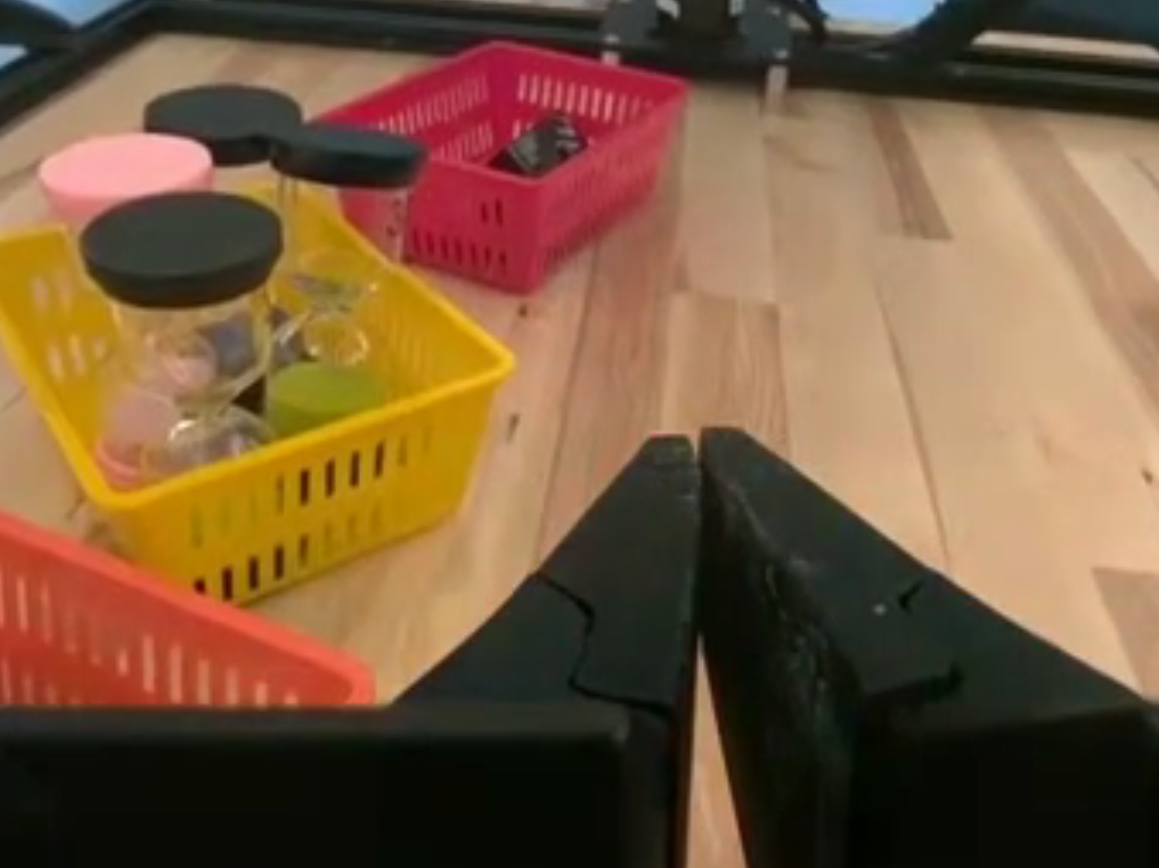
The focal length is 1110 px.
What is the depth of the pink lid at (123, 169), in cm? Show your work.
Real span: about 4.2 cm
Edges: (46, 193), (199, 146)
Apparent span = sqrt((199 - 46)^2 + (193 - 146)^2) = 160 px
Depth = focal length * real span / apparent span = 1110 * 4.2 / 160 = 29.1 cm
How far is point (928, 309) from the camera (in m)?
0.47
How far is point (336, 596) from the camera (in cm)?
30.2
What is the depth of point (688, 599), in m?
0.07
